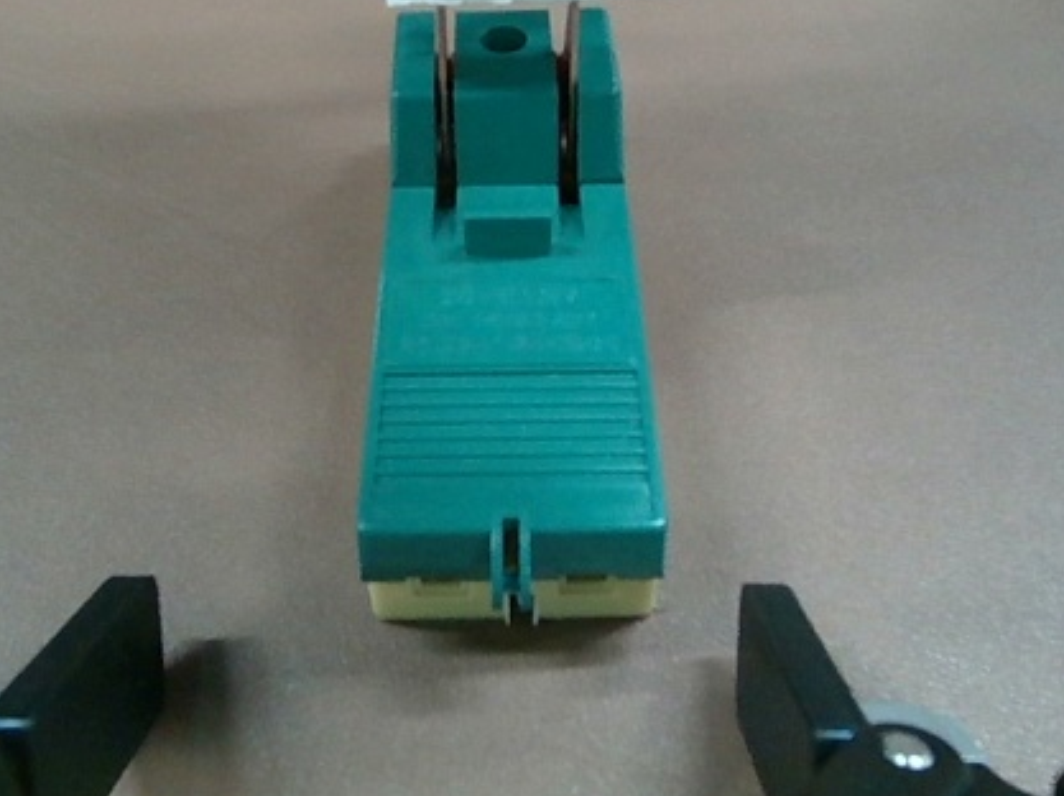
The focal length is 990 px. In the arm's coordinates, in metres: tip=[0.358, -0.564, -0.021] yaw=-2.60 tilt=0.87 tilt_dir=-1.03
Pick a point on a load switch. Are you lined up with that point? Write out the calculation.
Load switch: pixel (509, 383)
Going straight down, the gripper lands at: (446, 640)
Gap right in the picture ~ 0.011 m
Gap up in the picture ~ 0.022 m
Picture right, in the arm's axes = (cos(yaw), sin(yaw)) = (cos(-2.60), sin(-2.60)) = (-0.857, -0.516)
Picture up, in the arm's axes = (-sin(yaw), cos(yaw)) = (0.516, -0.857)
Move = gap right * picture right + gap up * picture up = 0.011 * (-0.857, -0.516) + 0.022 * (0.516, -0.857) = (0.002, -0.025) m
New position = tip + move = (0.358, -0.564) + (0.002, -0.025) = (0.360, -0.589) m
Distance to move = sqrt(0.002**2 + (-0.025)**2) = 0.025 m
Lined up (within 0.02 m)? 0.025 >= 0.02, so no
